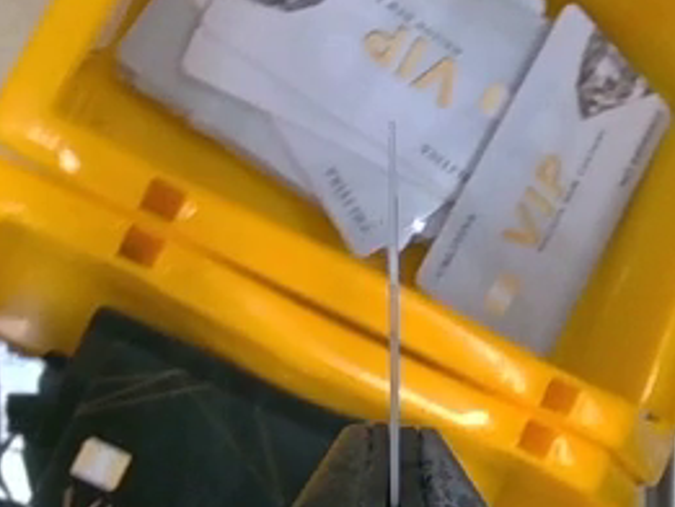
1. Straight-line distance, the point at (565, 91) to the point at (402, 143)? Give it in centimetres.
About 4.7cm.
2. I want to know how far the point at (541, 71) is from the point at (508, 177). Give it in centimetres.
That's roughly 2.9cm.
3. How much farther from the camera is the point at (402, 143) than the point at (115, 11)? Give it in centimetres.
Around 5.5cm deeper.
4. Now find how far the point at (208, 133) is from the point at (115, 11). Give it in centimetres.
Just about 5.6cm.
